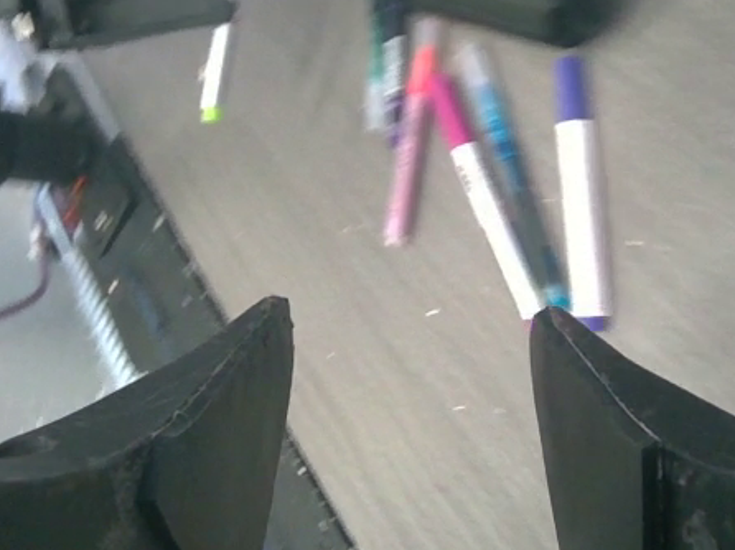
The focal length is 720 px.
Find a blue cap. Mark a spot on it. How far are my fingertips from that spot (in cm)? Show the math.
Where the fingertips would meet: at (408, 321), depth ≈ 14.9 cm
Blue cap: at (574, 111), depth ≈ 31.4 cm
Ahead = object depth − fingertip depth = 31.4 − 14.9 = 16.5 cm
Right of the fingertips ≈ 6.9 cm
Down from the fingertips ≈ -7.2 cm
Total distance = √(ahead² + right² + down²) = √(16.5² + 6.9² + (-7.2)²) = 19.3 cm
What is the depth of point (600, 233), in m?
0.31
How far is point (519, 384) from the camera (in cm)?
33.1
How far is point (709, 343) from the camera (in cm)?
27.8
